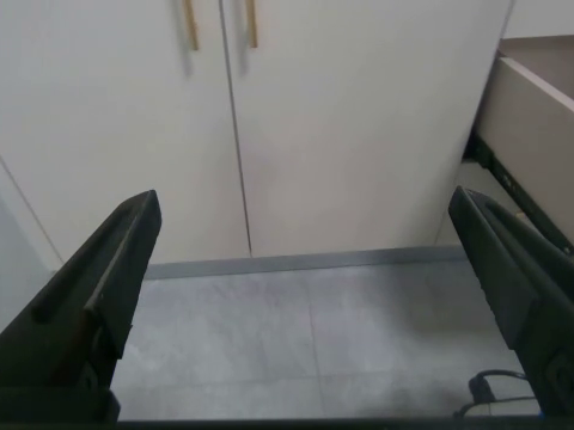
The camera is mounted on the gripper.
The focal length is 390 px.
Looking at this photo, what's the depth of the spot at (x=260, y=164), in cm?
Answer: 67.9
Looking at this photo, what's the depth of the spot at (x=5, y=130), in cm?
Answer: 58.5
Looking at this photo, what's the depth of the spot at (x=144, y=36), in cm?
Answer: 52.1
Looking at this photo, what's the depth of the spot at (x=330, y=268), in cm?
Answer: 94.8
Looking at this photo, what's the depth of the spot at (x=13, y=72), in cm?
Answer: 53.2
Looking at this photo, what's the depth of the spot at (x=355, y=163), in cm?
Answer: 69.6
